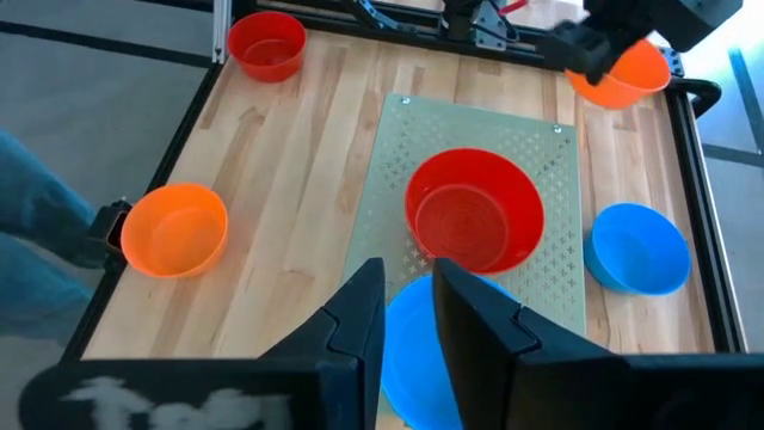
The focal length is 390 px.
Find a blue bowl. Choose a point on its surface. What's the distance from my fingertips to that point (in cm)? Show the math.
Where the fingertips would meet: pixel (417, 280), depth ≈ 10.9 cm
Blue bowl: pixel (638, 262), depth ≈ 50.6 cm
Forward = object depth − fingertip depth = 50.6 − 10.9 = 39.7 cm
Right of the fingertips ≈ 32.8 cm
Down from the fingertips ≈ 4.5 cm
Total distance = √(forward² + right² + down²) = √(39.7² + 32.8² + 4.5²) = 51.7 cm
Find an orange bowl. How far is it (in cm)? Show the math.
Position in the image: (176, 222)
Opposite edges: (174, 184), (174, 276)
Size in the image = 276 − 184 = 92 px
True size ≈ 11.2 cm
Distance = focal length × true size ÷ size in the image = 390 × 11.2 ÷ 92 = 47.5 cm
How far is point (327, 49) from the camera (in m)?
0.648
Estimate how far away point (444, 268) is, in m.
0.098
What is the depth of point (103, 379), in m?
0.035
